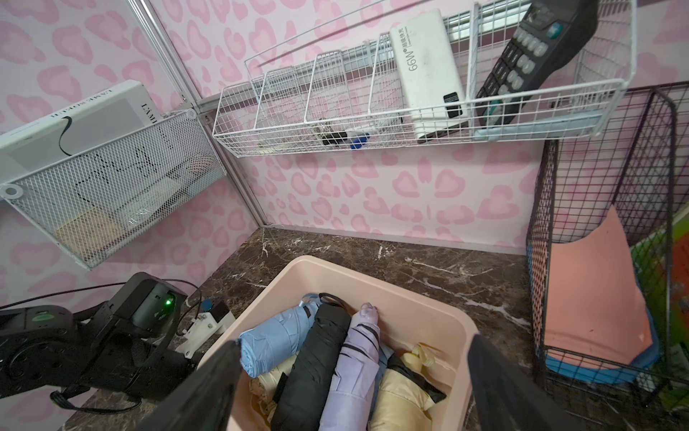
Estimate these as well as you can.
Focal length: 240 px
**Question:** Tell me the distance from the viewpoint to point column 322, row 107. I need it in inches. A rough figure will do. Say it as you would aloud.
**Answer:** Twenty inches.

**Question:** If I drew a straight line from point column 438, row 30 to point column 322, row 107, how long would it be, in inches? A rough figure will do. Say it as you would aloud.
**Answer:** Ten inches.

**Question:** How far away does point column 515, row 154 sit from the point where this was shot, in inches? A rough figure will do. Say it as you would aloud.
**Answer:** Sixteen inches.

**Question:** What is the direct line distance between point column 515, row 154 and point column 224, row 370, in inches? A rough figure will do. Say it as you would aloud.
**Answer:** Twenty inches.

